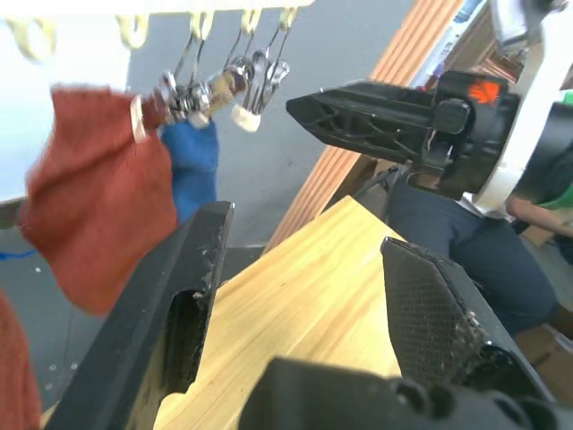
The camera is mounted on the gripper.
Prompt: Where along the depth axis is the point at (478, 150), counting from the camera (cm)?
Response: 14.2 centimeters

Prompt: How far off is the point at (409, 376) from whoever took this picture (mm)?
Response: 79 millimeters

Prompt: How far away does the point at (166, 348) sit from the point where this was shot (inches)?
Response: 2.4 inches

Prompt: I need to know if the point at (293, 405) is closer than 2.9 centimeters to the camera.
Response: no

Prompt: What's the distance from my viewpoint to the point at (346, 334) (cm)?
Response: 36.9 centimeters

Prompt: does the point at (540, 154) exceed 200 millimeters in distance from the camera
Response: no

